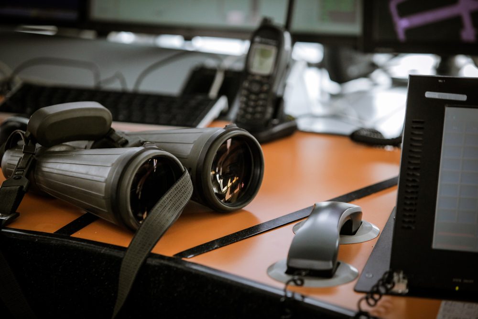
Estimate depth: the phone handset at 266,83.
88.8 cm
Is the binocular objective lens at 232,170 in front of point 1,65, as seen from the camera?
Yep
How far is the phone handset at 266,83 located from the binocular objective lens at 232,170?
21.4 cm
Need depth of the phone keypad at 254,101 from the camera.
88.8 cm
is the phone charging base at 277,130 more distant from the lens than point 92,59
Nope
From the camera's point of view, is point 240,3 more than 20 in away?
Yep
